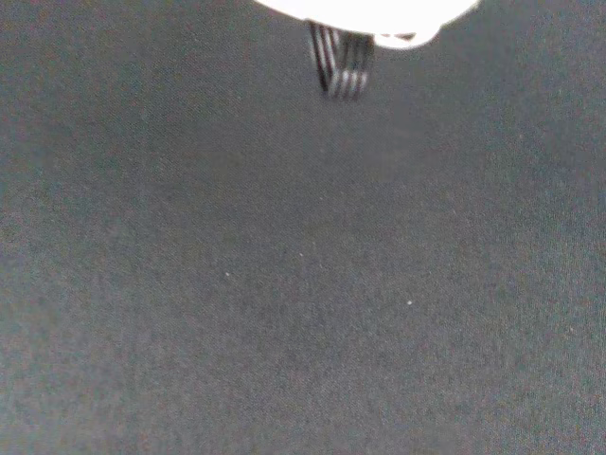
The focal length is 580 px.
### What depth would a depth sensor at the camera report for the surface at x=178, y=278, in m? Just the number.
0.226

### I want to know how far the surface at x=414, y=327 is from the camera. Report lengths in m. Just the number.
0.219

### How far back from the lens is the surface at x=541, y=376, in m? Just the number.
0.216

